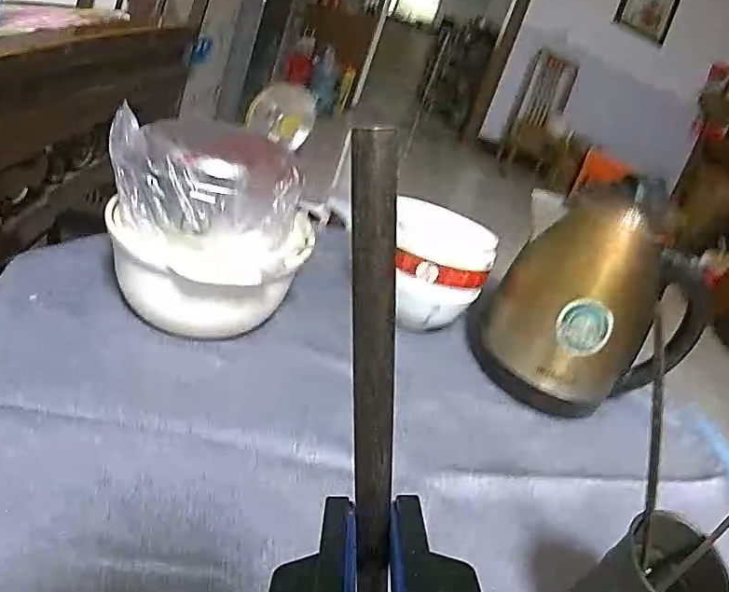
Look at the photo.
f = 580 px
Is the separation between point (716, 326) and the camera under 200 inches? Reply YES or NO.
YES
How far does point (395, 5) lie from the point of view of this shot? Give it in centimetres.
439.6 centimetres.
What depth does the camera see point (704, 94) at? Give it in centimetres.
I'd say 416.9 centimetres.
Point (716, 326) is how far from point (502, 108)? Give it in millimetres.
Roughly 2497 millimetres in a straight line.
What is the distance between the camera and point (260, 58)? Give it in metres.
Maybe 2.922 metres.
